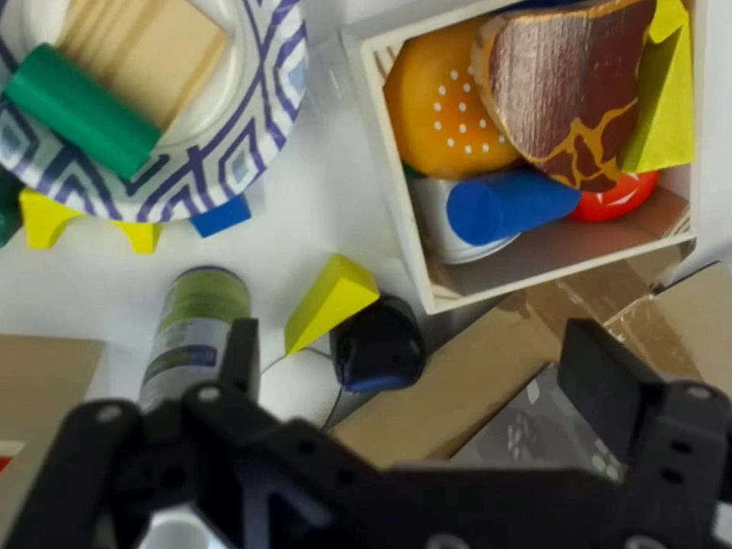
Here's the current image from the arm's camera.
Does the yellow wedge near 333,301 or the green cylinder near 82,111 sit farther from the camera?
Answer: The yellow wedge.
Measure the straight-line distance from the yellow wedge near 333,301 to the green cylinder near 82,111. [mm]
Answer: 148 mm.
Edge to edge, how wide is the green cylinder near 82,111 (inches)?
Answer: 1.2 in.
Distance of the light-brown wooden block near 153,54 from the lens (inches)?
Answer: 10.0 in.
